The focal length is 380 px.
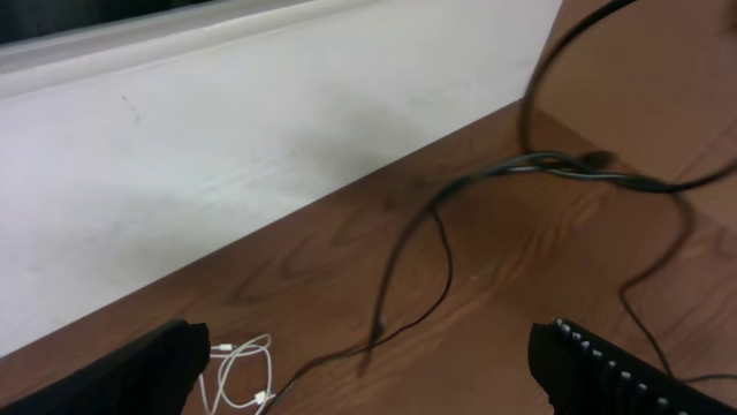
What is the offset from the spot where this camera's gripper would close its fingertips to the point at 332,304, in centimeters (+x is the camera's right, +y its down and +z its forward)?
(-6.3, 12.5, 52.0)

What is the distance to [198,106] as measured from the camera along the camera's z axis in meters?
0.470

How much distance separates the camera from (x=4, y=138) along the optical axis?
0.365 meters

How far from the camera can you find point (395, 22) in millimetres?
580

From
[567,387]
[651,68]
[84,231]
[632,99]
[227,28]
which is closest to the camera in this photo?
[567,387]

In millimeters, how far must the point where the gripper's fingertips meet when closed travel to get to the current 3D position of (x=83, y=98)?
442

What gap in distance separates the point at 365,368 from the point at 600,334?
0.392 m

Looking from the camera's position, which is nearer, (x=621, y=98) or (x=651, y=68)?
(x=651, y=68)

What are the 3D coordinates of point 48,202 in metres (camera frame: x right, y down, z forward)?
(-0.375, -0.007, 0.430)

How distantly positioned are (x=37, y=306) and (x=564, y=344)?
0.669 meters

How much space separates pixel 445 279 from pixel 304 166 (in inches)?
12.55

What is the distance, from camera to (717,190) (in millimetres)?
765

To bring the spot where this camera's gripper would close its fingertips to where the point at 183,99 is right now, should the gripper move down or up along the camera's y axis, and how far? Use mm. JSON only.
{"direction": "up", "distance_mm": 165}

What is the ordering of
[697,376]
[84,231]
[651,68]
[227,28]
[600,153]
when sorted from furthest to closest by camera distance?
[600,153], [651,68], [697,376], [84,231], [227,28]

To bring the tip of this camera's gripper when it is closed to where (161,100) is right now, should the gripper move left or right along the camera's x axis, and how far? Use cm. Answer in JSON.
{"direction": "left", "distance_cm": 24.5}

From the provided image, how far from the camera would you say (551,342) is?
96 mm

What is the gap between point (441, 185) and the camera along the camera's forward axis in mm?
806

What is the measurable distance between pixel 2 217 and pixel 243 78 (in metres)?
0.310

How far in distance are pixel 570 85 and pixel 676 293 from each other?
1.703ft

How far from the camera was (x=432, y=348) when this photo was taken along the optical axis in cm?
58.0

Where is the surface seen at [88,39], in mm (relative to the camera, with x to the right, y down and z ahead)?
(-293, -174, 383)

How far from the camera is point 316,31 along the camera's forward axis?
50.5cm

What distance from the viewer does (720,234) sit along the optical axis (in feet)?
2.508

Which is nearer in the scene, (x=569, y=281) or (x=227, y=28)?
(x=227, y=28)

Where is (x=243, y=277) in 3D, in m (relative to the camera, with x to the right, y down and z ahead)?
(-0.218, 0.118, 0.637)

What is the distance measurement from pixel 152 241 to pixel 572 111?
96.6cm
